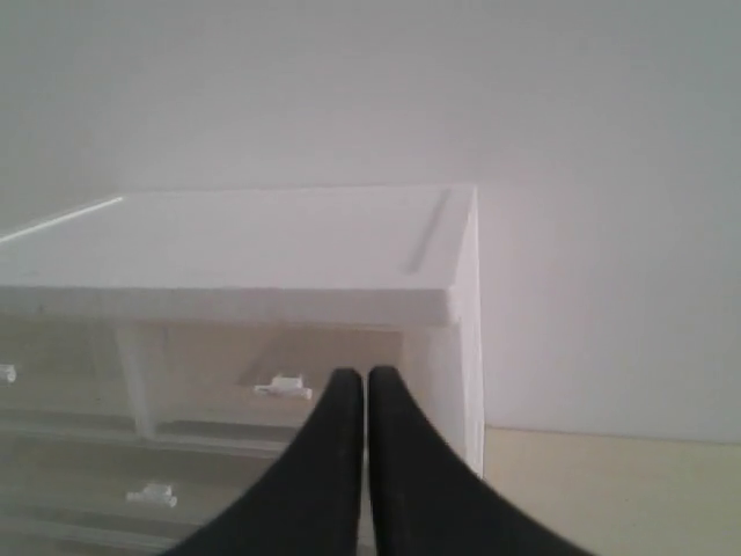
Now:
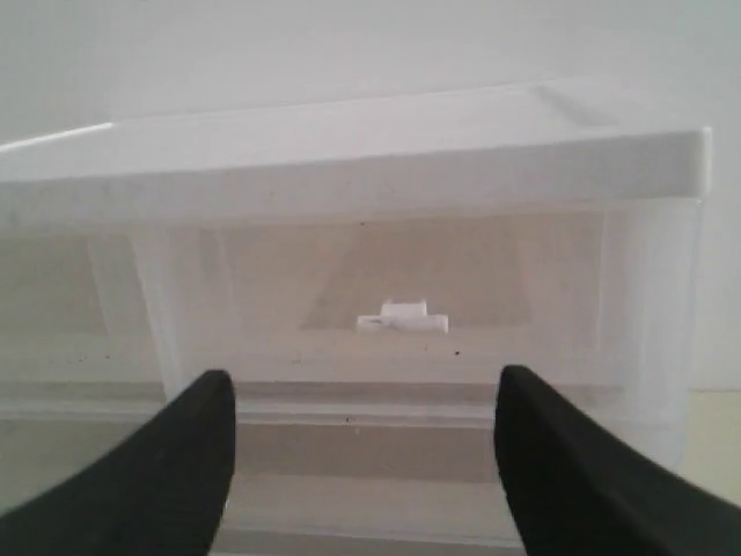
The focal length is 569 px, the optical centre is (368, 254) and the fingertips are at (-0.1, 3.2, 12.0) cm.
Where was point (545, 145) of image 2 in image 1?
[363, 291]
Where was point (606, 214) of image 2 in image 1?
[404, 332]
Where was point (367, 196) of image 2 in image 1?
[259, 313]
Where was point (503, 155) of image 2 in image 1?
[340, 295]
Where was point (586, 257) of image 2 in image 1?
[398, 356]
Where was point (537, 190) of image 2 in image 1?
[359, 317]
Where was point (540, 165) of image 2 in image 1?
[360, 302]
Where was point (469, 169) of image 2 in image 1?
[320, 301]
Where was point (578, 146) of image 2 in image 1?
[380, 293]
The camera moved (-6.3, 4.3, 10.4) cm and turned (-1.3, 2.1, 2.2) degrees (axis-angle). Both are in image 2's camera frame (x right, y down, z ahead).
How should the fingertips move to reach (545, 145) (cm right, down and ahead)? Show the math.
In image 1: (363, 291)
Lens distortion: small
With the camera's turn undone = (363, 291) rotated by (1.3, -2.1, -2.2) degrees = (343, 279)
Parallax in x = 343 − 545 = -202 px
Pixels from centre = 343 − 368 = -25 px
Depth = (focal length × move right − pixels from centre × move ahead) / parallax = (569 × (-6.3) − (-25) × 10.4) / (-202) = (-3584.7 − (-260)) / (-202) = -3324.7 / (-202) = 16.5 cm
Right of the camera = (x − centre x) × depth / focal length = (545 − 368) × 16.5 / 569 = 5.1 cm
Down from the camera = (y − centre y) × depth / focal length = (145 − 254) × 16.5 / 569 = -3.2 cm
Offset = (right, down, depth) − fingertips = (5.1, -3.2, 16.5) − (-0.1, 3.2, 12.0) = (5.2, -6.4, 4.5) cm
Would the fingertips close on that exact spot? no
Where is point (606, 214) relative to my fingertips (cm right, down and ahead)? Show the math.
In image 1: (404, 332)
Lens distortion: small
With the camera's turn undone = (404, 332) rotated by (1.3, -2.1, -2.2) degrees = (386, 318)
Parallax in x = 386 − 606 = -220 px
Pixels from centre = 386 − 368 = 18 px
Depth = (focal length × move right − pixels from centre × move ahead) / parallax = (569 × (-6.3) − 18 × 10.4) / (-220) = (-3584.7 − 187.2) / (-220) = -3771.9 / (-220) = 17.1 cm
Right of the camera = (x − centre x) × depth / focal length = (606 − 368) × 17.1 / 569 = 7.2 cm
Down from the camera = (y − centre y) × depth / focal length = (214 − 254) × 17.1 / 569 = -1.2 cm
Offset = (right, down, depth) − fingertips = (7.2, -1.2, 17.1) − (-0.1, 3.2, 12.0) = (7.3, -4.4, 5.1) cm
Would the fingertips close on that exact spot? no
